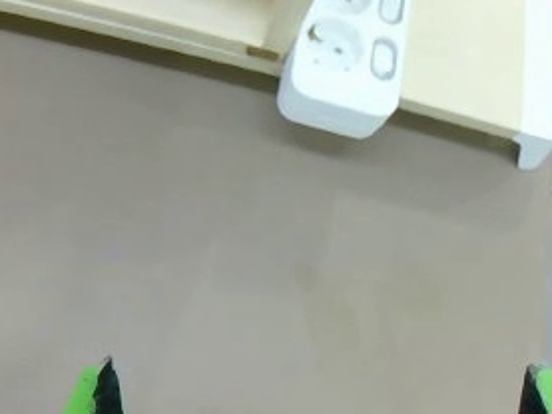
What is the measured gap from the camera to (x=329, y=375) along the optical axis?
47.3cm

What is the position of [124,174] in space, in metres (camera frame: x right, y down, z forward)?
(-0.103, -0.022, 0.482)

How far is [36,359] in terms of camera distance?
440 mm

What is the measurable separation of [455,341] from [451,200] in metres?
0.105

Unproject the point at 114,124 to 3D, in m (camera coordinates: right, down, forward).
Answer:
(-0.112, -0.057, 0.490)

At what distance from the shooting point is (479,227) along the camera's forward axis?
523 mm

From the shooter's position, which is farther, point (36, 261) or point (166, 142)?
point (166, 142)

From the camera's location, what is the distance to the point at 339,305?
48.7 centimetres

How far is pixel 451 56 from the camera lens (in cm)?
49.4

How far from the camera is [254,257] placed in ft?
1.589

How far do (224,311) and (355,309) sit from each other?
3.55 inches

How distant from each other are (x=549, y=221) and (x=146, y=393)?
327 mm

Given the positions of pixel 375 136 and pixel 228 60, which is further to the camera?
pixel 375 136

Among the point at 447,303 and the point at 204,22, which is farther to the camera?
the point at 447,303

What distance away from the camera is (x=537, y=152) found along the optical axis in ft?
1.712

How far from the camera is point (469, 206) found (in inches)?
20.68

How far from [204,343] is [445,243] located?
0.616ft

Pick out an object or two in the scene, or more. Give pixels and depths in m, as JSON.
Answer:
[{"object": "white socket block", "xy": [351, 10], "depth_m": 0.446}]
